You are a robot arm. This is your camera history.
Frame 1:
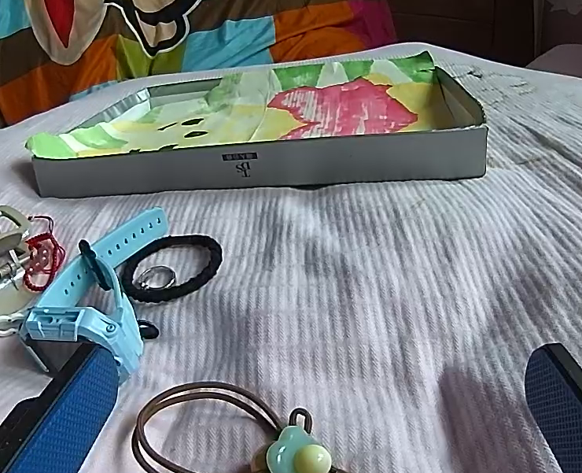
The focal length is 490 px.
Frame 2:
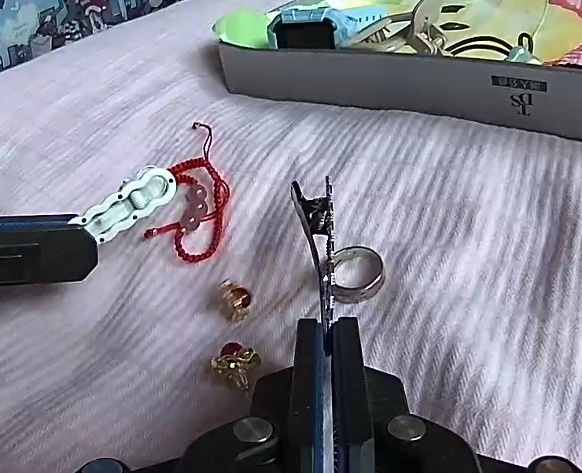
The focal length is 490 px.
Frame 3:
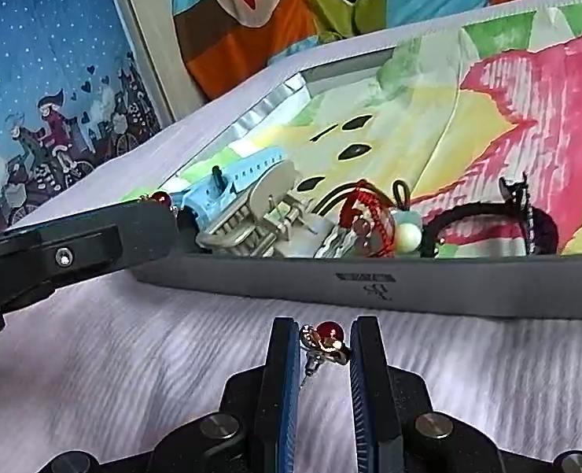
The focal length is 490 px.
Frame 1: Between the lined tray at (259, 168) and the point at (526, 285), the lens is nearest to the point at (526, 285).
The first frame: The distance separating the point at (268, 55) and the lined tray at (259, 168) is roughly 112 centimeters.
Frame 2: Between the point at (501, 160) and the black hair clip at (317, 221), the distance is 8 centimeters.
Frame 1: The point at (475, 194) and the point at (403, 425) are 16 centimeters apart.
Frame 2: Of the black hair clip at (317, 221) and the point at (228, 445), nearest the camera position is the point at (228, 445).
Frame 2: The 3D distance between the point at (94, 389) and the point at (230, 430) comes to 8 centimeters.
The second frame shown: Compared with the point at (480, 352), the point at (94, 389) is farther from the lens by 2 centimeters.
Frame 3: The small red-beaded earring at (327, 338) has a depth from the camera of 11 centimeters.
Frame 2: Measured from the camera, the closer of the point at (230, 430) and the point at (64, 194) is the point at (230, 430).
